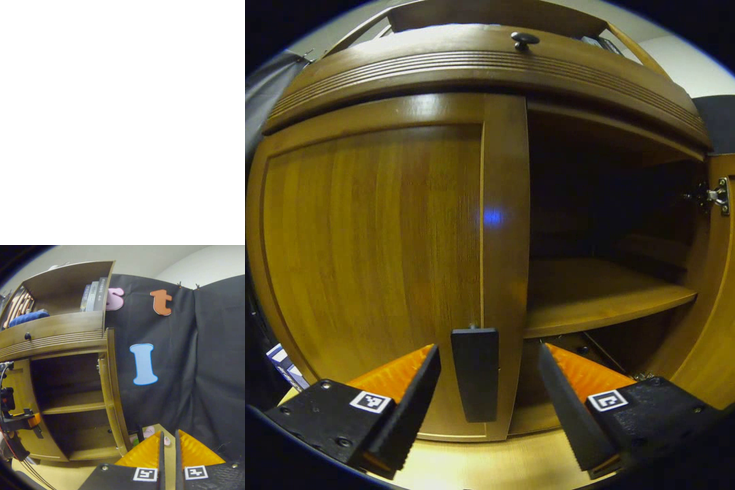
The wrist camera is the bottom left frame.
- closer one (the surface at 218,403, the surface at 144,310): The surface at 218,403.
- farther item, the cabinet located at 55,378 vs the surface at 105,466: The cabinet located at 55,378.
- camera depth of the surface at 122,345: 34 inches.
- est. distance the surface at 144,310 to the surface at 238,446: 52 inches.
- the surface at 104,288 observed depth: 21 inches.
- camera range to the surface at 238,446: 18 inches.
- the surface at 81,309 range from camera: 22 inches.
